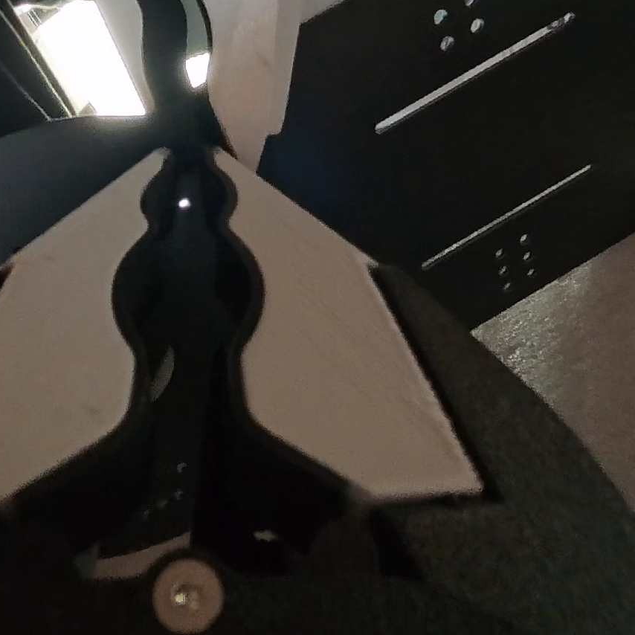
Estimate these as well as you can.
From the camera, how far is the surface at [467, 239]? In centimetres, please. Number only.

21.2

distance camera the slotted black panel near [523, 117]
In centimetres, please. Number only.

19.4

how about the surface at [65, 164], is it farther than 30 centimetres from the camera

No.

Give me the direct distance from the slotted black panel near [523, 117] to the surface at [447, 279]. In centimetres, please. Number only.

5.8

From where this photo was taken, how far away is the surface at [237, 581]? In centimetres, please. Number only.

5.7

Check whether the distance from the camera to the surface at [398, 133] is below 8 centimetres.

No.

